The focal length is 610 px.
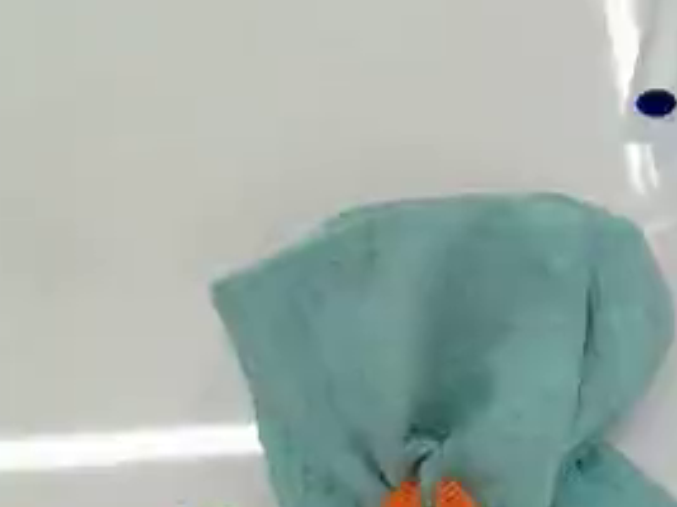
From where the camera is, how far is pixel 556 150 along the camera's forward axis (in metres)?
0.267

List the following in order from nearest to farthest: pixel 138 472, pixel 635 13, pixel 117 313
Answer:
pixel 138 472 → pixel 117 313 → pixel 635 13

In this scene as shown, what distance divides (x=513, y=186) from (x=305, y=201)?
0.087 metres

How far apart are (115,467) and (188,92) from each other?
16.3 centimetres

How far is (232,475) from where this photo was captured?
226mm

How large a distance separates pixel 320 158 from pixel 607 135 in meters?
0.123

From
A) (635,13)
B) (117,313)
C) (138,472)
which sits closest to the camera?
(138,472)

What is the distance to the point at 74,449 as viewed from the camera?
0.238m

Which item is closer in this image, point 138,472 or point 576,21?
point 138,472

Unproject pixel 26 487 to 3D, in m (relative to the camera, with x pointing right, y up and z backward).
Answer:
(-0.119, -0.089, -0.234)

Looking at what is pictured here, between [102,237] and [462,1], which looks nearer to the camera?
[102,237]

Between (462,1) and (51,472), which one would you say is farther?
(462,1)

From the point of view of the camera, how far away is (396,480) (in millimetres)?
175

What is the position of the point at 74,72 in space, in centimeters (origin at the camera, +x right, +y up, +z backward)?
(-11.3, 7.4, -31.0)

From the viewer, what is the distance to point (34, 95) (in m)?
0.308

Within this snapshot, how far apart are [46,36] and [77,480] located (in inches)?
7.84

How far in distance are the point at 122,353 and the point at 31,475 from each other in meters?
0.057

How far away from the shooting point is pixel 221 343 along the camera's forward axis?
0.249m

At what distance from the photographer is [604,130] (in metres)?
0.269

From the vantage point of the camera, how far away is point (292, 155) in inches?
11.03

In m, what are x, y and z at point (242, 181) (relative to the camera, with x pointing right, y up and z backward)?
(-0.039, 0.028, -0.278)

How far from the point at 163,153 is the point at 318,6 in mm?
97

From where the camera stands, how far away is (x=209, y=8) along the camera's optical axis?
0.316 metres
